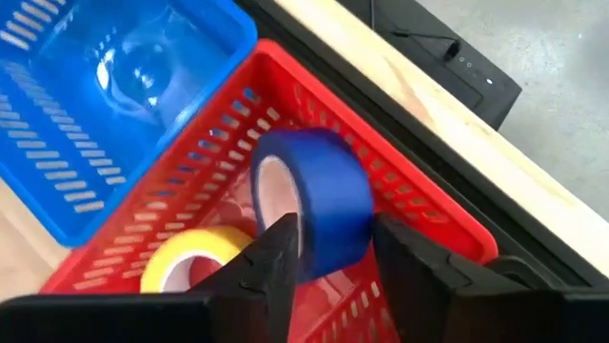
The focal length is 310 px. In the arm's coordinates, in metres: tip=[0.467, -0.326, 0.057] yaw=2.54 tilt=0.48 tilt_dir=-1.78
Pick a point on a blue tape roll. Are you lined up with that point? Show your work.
Blue tape roll: pixel (309, 177)
Going straight down, the gripper lands at: (339, 223)
Gap right in the picture ~ -0.009 m
Gap up in the picture ~ 0.016 m
Picture right, in the arm's axes = (cos(yaw), sin(yaw)) = (cos(2.54), sin(2.54)) = (-0.824, 0.566)
Picture up, in the arm's axes = (-sin(yaw), cos(yaw)) = (-0.566, -0.824)
Move = gap right * picture right + gap up * picture up = -0.009 * (-0.824, 0.566) + 0.016 * (-0.566, -0.824) = (-0.002, -0.018) m
New position = tip + move = (0.467, -0.326) + (-0.002, -0.018) = (0.465, -0.344) m
Length of the move = sqrt((-0.002)**2 + (-0.018)**2) = 0.018 m
Lined up (within 0.02 m)? 0.018 < 0.02, so yes
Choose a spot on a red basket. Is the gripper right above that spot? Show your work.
Red basket: pixel (191, 193)
Going straight down, the gripper lands at: (339, 223)
Gap right in the picture ~ -0.074 m
Gap up in the picture ~ 0.011 m
Picture right, in the arm's axes = (cos(yaw), sin(yaw)) = (cos(2.54), sin(2.54)) = (-0.824, 0.566)
Picture up, in the arm's axes = (-sin(yaw), cos(yaw)) = (-0.566, -0.824)
Move = gap right * picture right + gap up * picture up = -0.074 * (-0.824, 0.566) + 0.011 * (-0.566, -0.824) = (0.055, -0.051) m
New position = tip + move = (0.467, -0.326) + (0.055, -0.051) = (0.522, -0.377) m
Length of the move = sqrt(0.055**2 + (-0.051)**2) = 0.075 m
Lined up (within 0.02 m)? 0.075 >= 0.02, so no
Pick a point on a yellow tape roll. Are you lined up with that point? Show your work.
Yellow tape roll: pixel (216, 243)
Going straight down, the gripper lands at: (339, 223)
Gap right in the picture ~ -0.060 m
Gap up in the picture ~ -0.012 m
Picture right, in the arm's axes = (cos(yaw), sin(yaw)) = (cos(2.54), sin(2.54)) = (-0.824, 0.566)
Picture up, in the arm's axes = (-sin(yaw), cos(yaw)) = (-0.566, -0.824)
Move = gap right * picture right + gap up * picture up = -0.060 * (-0.824, 0.566) + (-0.012) * (-0.566, -0.824) = (0.056, -0.024) m
New position = tip + move = (0.467, -0.326) + (0.056, -0.024) = (0.523, -0.350) m
Length of the move = sqrt(0.056**2 + (-0.024)**2) = 0.061 m
Lined up (within 0.02 m)? 0.061 >= 0.02, so no
